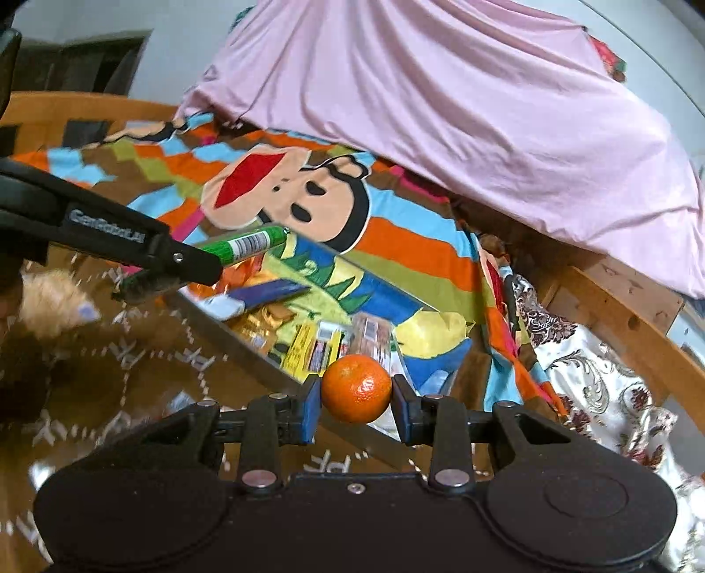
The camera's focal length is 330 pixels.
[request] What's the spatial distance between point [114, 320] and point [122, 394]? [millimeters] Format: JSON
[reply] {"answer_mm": 81}
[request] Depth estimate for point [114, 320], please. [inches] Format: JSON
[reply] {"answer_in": 9}
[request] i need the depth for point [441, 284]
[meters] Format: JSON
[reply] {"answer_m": 0.54}
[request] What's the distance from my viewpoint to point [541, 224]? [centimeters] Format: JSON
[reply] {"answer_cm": 63}
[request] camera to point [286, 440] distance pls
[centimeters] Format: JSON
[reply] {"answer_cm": 10}
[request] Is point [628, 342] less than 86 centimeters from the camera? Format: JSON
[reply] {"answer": true}
